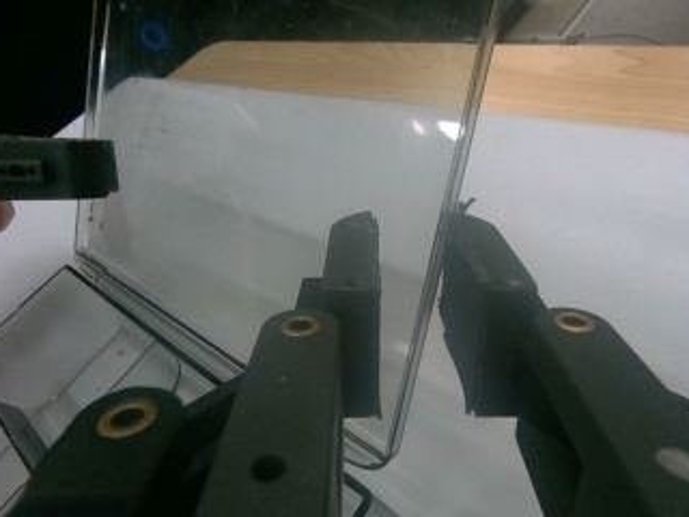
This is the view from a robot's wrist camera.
Okay, the point at x=575, y=151 versus the point at x=535, y=113: which one's closer to the camera? Answer in a sentence.
Depth-wise, of the point at x=575, y=151 and the point at x=535, y=113, the nearer is the point at x=575, y=151.
How far from the camera would you say the point at x=26, y=233 is (centimetres)? Answer in a sentence.
In camera coordinates, the point at x=26, y=233 has a depth of 35.4 cm.
Which lies at a shorter distance from the camera: the point at x=61, y=145 or the point at x=679, y=128? Answer in a sentence.
Looking at the point at x=61, y=145 and the point at x=679, y=128, what sits nearer the lens is the point at x=61, y=145.
The point at x=526, y=59 — depth (centimetres)? Answer in a sentence.
Measured from the camera, the point at x=526, y=59 is 30.3 cm away.
If you stretched a string from the point at x=535, y=113 straight to the point at x=403, y=466, how long would it be (centimetres)? Answer in a sentence.
The straight-line distance between the point at x=535, y=113 and the point at x=403, y=466 is 21.4 cm.
What's the distance from my viewpoint to the point at x=403, y=466 (centimetres)? Answer in a sentence.
The range from the camera to the point at x=403, y=466 is 14.9 cm.
